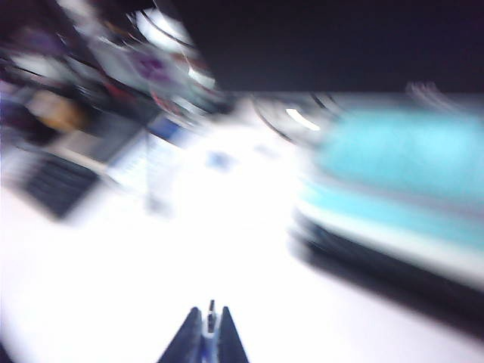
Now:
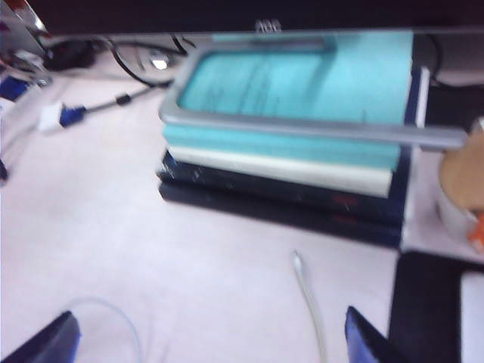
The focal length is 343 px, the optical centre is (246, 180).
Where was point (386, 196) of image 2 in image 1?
out of view
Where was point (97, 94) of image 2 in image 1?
[234, 138]
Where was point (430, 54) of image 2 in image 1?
out of view
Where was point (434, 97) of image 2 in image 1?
out of view
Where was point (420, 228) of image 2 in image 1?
out of view
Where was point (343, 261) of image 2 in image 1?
out of view
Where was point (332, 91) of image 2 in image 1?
out of view
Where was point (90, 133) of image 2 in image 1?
[223, 174]
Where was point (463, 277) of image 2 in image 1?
out of view
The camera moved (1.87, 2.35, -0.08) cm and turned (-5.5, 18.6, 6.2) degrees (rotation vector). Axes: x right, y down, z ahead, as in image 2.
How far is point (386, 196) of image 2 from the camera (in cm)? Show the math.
In image 1: out of view, so can't triangulate
Depth ≈ 34.0 cm
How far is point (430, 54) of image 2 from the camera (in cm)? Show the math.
In image 1: out of view, so can't triangulate
Depth ≈ 45.5 cm
